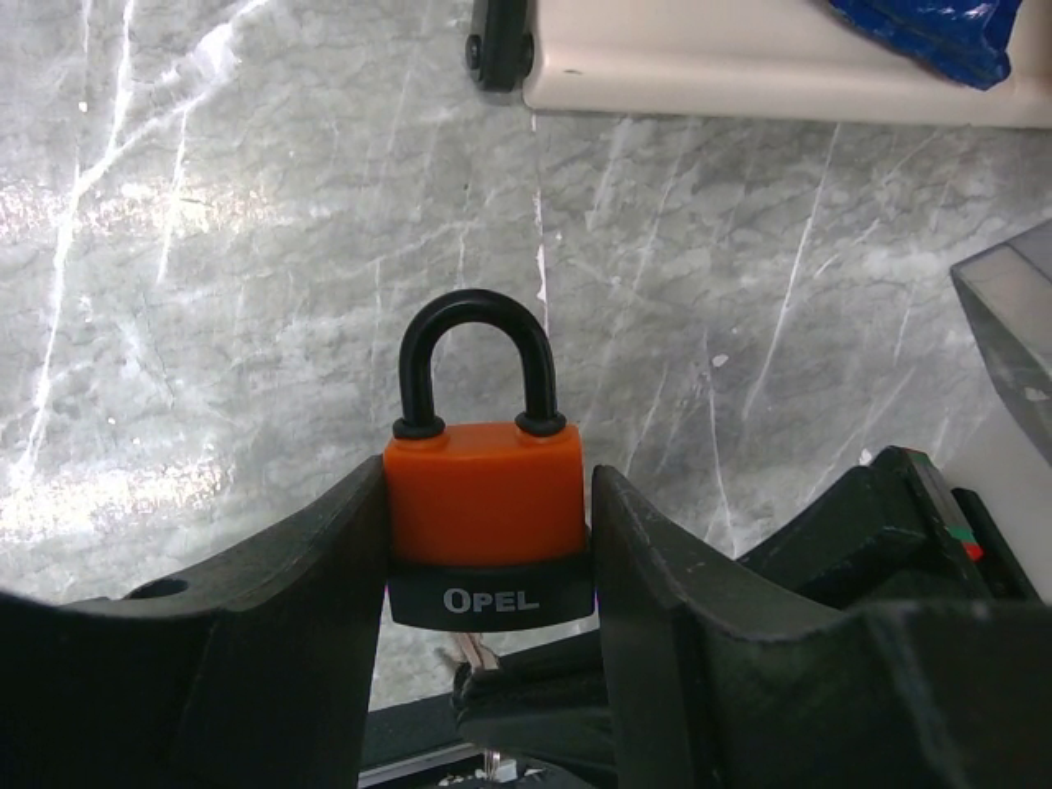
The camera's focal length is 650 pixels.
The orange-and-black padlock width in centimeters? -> It measures about 4.0 cm.
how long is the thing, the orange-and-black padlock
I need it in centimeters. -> 7.1 cm end to end.
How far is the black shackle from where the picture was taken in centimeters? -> Close to 12.8 cm.
